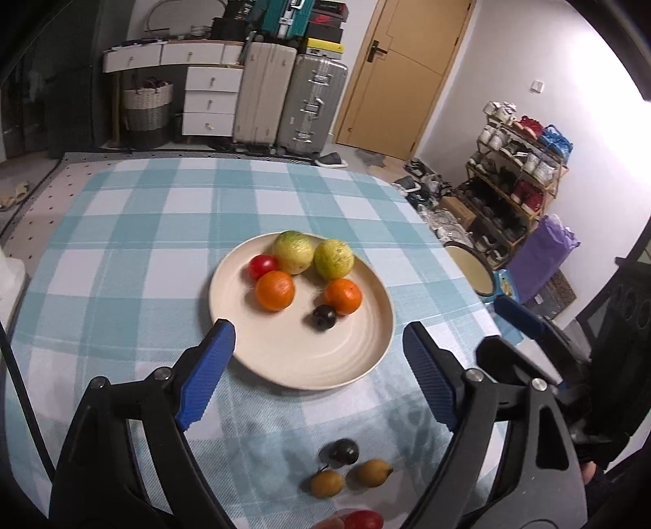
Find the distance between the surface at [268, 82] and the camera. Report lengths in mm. ~1235 millimetres.
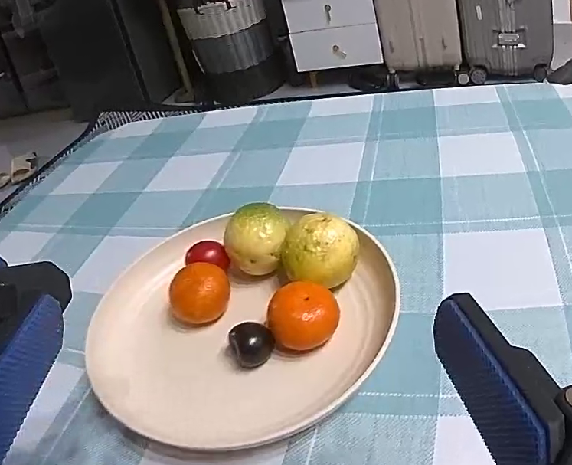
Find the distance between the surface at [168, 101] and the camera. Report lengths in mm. ~2046 millimetres.
